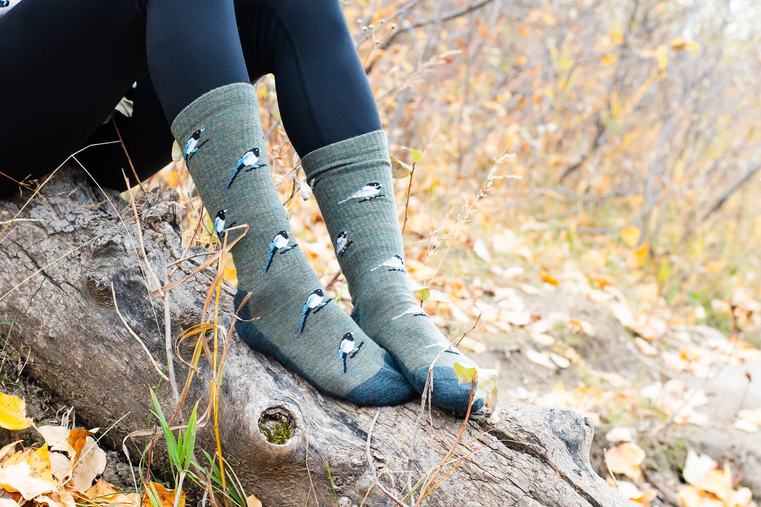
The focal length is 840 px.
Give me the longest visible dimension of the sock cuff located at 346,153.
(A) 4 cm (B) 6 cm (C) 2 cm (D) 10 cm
D
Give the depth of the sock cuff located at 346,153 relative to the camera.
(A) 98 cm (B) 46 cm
A
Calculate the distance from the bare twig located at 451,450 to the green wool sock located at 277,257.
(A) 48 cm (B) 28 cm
B
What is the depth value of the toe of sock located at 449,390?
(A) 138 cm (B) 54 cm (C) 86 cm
C
